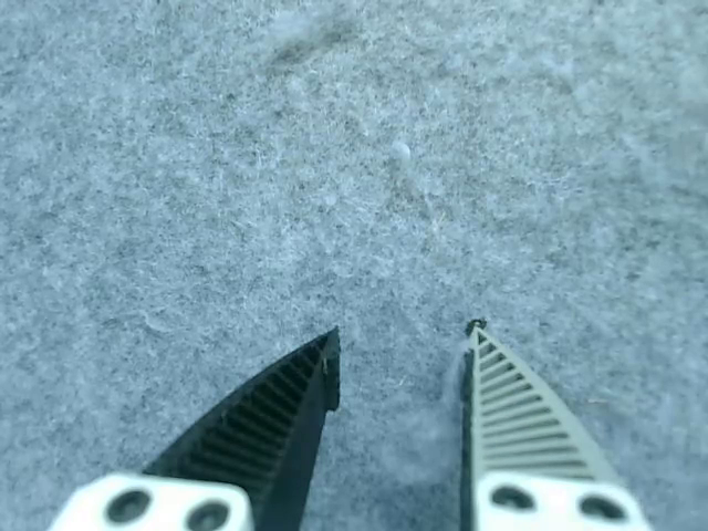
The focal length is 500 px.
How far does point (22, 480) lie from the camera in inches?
6.12

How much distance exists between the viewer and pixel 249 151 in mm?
152

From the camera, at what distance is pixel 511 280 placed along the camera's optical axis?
0.438 ft

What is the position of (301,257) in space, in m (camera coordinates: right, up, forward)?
(-0.015, 0.002, 0.146)

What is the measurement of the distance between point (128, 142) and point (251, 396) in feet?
0.335

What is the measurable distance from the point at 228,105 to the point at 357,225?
0.056 m

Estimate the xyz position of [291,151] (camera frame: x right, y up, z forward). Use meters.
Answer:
(-0.018, 0.034, 0.150)

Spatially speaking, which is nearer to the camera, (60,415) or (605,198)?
(605,198)

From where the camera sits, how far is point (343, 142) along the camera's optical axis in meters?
0.147

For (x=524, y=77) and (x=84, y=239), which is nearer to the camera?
(x=524, y=77)

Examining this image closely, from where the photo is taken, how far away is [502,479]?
7.3cm

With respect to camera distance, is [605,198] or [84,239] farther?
[84,239]

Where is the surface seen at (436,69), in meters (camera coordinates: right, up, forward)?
(0.024, 0.056, 0.143)

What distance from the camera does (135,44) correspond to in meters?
0.164

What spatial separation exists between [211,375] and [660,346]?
0.121m

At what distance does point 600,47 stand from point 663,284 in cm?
6.5

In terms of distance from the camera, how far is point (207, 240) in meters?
0.152

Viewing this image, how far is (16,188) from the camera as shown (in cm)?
16.7

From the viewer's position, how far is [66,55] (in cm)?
16.9

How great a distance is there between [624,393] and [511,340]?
0.030 metres

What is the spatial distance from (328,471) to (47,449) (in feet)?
0.293
